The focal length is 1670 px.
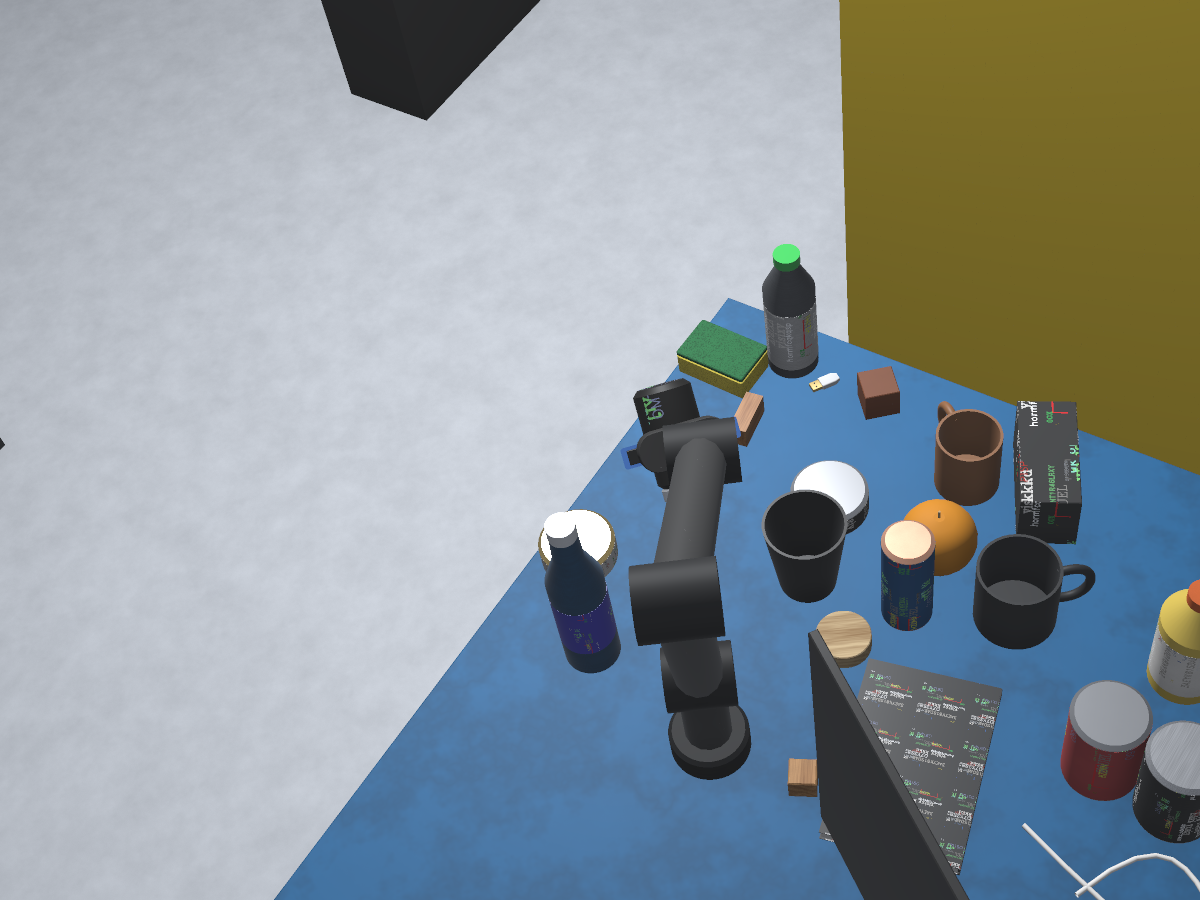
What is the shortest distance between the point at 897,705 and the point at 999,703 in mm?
101

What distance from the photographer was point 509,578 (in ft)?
8.712

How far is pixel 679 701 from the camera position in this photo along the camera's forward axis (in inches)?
61.38

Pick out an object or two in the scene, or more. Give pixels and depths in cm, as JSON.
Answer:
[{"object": "block", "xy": [878, 392], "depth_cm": 188.5}]

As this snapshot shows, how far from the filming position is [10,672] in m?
2.675

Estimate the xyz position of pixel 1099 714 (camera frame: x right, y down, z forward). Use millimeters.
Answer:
(458, 243, 1535)

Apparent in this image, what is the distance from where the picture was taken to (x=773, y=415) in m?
1.936

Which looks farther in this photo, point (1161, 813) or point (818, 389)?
point (818, 389)

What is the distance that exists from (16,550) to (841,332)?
1448 millimetres

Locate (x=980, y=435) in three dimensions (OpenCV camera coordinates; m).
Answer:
(0.415, -0.016, 1.826)

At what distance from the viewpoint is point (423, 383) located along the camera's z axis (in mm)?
2930

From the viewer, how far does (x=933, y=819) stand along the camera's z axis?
159.6 centimetres

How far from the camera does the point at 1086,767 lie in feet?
5.108

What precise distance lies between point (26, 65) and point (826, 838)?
9.127 ft

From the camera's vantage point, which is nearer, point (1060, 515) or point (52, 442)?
point (1060, 515)

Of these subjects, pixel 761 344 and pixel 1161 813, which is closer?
pixel 1161 813

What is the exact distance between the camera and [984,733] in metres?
1.643

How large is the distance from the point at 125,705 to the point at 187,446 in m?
0.508
